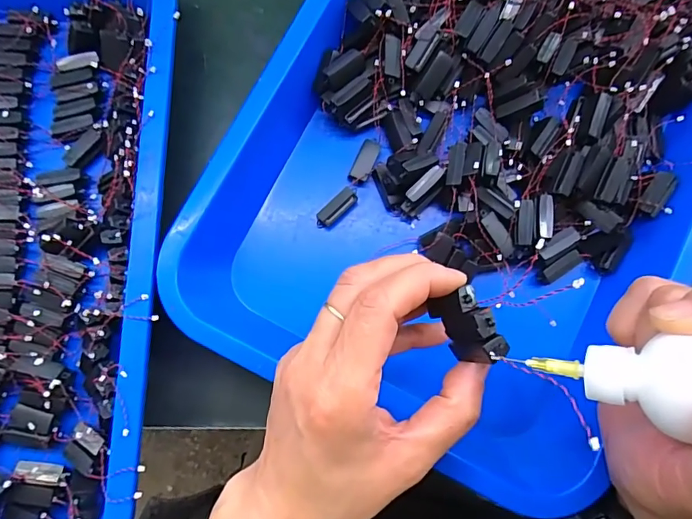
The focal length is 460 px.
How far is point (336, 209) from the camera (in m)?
0.293
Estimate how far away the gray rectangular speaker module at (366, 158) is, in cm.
30.2
